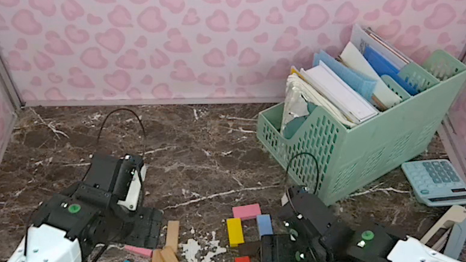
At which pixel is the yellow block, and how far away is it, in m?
(236, 237), 0.966 m
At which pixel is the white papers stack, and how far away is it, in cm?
(308, 85), 89.7 cm
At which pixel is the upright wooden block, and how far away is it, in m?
(173, 225), 0.986 m
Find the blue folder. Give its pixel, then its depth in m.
(382, 63), 0.998 m
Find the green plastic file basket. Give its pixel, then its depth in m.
(339, 161), 0.876 m
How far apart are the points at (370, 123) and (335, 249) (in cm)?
30.1
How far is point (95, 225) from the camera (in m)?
0.567
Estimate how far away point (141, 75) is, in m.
1.211
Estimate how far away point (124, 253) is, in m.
0.953
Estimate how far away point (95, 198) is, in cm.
62.2
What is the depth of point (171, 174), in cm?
108.8
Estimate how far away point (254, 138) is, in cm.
115.6
